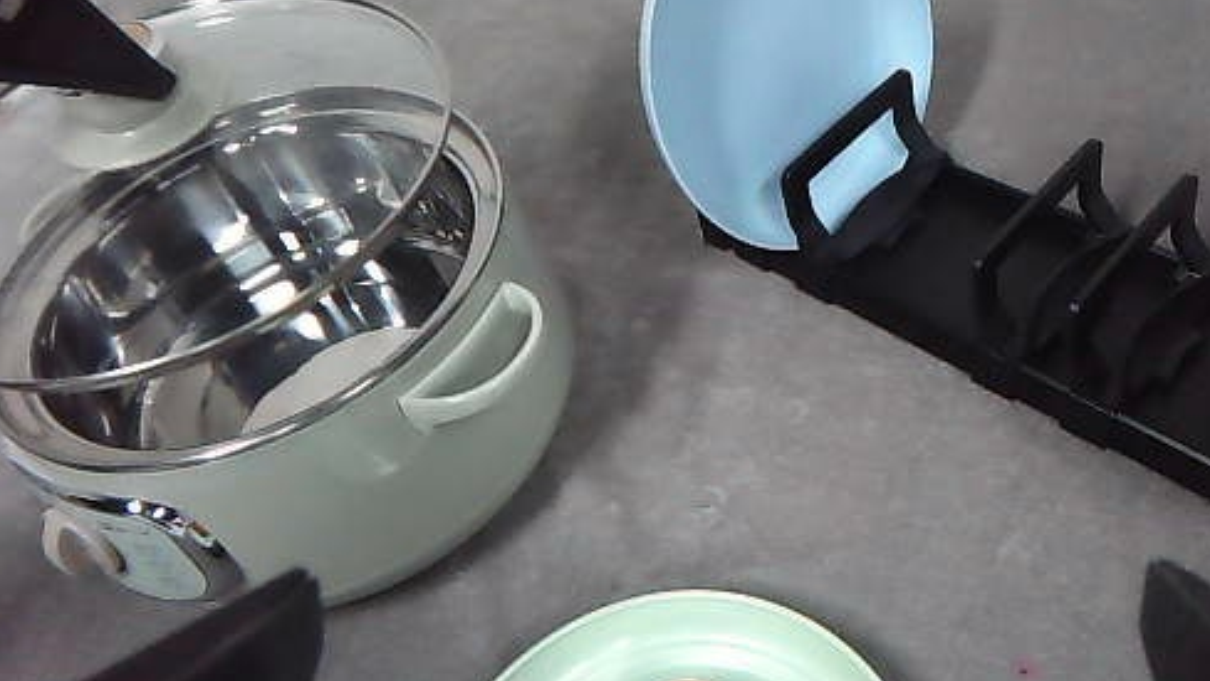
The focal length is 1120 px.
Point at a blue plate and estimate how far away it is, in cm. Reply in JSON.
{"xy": [790, 1], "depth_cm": 60.3}
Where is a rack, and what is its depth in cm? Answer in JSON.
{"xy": [1092, 318], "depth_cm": 50.4}
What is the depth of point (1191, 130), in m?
0.653
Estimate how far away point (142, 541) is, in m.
0.451
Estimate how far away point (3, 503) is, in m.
0.608
